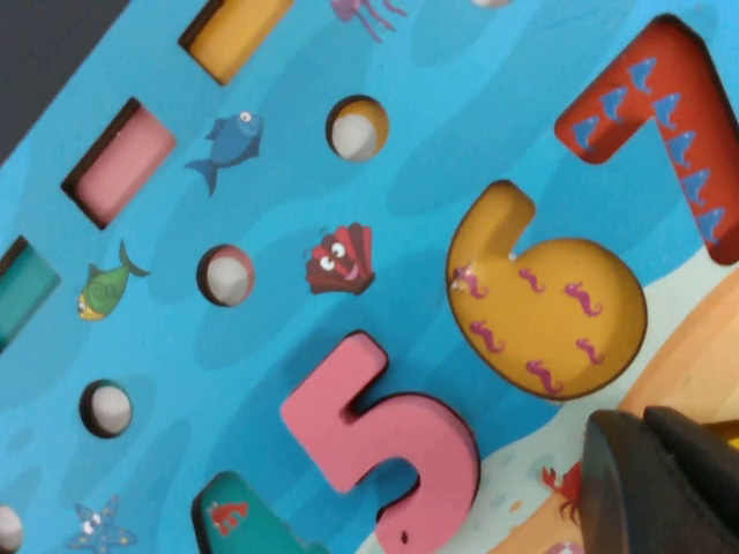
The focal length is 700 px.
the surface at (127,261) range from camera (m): 0.146
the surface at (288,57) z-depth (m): 0.138
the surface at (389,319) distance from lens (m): 0.133
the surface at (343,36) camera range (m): 0.136
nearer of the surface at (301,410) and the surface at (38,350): surface at (301,410)
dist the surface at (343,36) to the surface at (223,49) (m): 0.026
